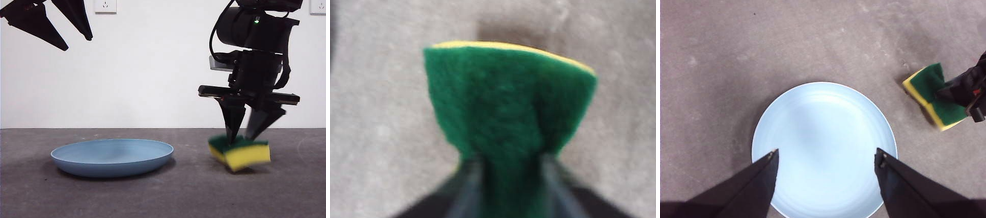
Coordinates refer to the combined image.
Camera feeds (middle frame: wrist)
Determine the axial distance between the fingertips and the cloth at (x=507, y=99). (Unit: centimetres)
0.7 cm
